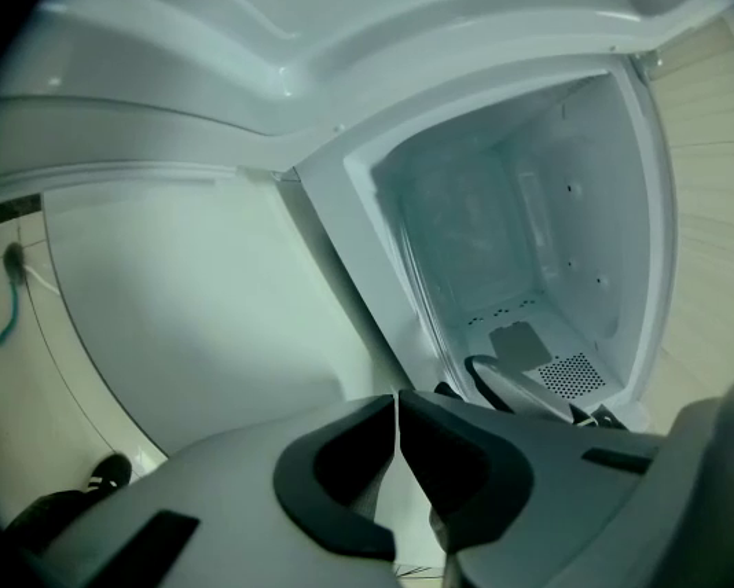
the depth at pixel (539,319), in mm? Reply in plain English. Relative to the camera, pixel (539,319) sits at a depth of 256 millimetres.
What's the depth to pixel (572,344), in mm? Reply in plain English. From where the picture was taken, pixel (572,344) is about 191 millimetres away.
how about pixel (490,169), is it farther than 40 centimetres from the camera No
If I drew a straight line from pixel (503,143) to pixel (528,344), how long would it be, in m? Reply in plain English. Going straight from pixel (503,143) to pixel (528,344) covers 0.287 metres.
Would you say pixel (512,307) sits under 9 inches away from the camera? No
